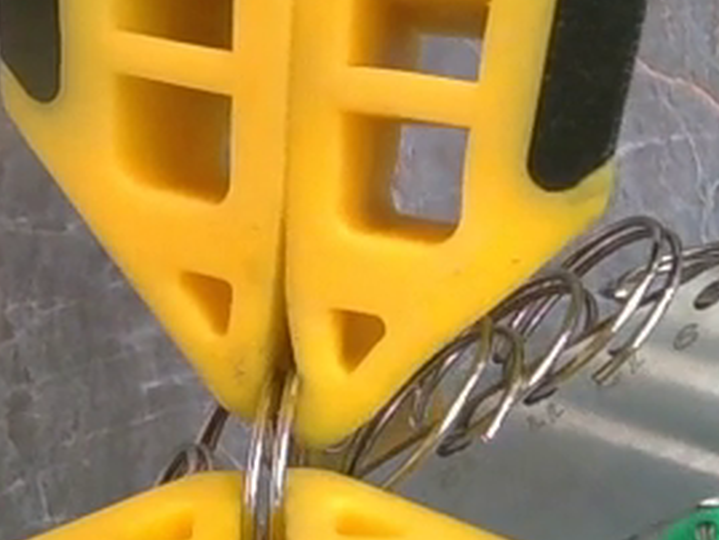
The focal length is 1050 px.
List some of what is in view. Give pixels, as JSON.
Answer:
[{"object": "keyring", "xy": [263, 471]}, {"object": "metal tag", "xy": [664, 423]}]

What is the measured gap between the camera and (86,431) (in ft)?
0.786

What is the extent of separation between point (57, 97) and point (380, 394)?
3.8cm

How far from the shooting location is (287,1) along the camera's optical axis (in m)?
0.079

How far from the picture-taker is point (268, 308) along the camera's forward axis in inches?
3.56

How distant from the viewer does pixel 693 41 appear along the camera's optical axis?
11.12 inches

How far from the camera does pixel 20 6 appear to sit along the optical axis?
0.084 m

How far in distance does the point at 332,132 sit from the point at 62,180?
0.083 ft

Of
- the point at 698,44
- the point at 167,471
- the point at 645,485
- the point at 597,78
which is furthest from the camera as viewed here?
the point at 698,44

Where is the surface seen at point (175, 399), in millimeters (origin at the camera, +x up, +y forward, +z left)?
(-29, 243, 42)

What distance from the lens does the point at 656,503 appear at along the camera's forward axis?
0.152 meters

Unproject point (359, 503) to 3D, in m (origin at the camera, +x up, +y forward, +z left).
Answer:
(-0.018, 0.086, 0.000)

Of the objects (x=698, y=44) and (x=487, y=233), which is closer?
(x=487, y=233)

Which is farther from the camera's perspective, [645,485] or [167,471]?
[167,471]

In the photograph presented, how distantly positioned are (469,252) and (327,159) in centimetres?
1.3

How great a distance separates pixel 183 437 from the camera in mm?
239

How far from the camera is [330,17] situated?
79mm
